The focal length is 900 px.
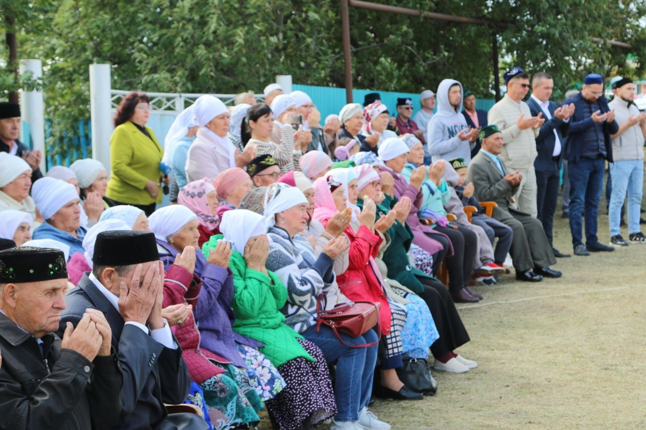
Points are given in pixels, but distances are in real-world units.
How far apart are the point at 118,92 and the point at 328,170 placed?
3.02 metres

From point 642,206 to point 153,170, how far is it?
33.9ft

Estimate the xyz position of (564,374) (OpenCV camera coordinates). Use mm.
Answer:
(1709, 1126, 6363)

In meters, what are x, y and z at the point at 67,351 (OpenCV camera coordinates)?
(-0.85, 0.45, 3.01)

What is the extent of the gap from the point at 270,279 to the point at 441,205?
4338 mm

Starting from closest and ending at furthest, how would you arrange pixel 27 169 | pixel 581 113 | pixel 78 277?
pixel 78 277
pixel 27 169
pixel 581 113

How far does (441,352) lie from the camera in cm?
655

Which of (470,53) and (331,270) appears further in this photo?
(470,53)

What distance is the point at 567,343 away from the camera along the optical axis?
7.20 meters

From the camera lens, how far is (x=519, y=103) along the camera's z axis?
10977 mm

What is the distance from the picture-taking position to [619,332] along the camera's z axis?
750 centimetres

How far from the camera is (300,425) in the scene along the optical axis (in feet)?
15.8

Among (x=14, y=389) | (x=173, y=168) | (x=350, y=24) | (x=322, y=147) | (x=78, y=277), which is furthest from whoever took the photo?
(x=350, y=24)

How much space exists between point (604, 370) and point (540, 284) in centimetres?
339

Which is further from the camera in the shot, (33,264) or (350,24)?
(350,24)

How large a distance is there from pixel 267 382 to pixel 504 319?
392 cm

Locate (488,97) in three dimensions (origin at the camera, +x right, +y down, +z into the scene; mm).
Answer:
(3047, -2170, 16562)

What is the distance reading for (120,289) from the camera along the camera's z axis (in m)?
3.57

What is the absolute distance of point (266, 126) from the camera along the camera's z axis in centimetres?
764

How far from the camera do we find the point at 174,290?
430cm

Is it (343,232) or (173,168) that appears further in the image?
(173,168)

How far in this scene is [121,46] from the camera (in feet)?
40.6

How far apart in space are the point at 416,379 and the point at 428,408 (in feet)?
0.96
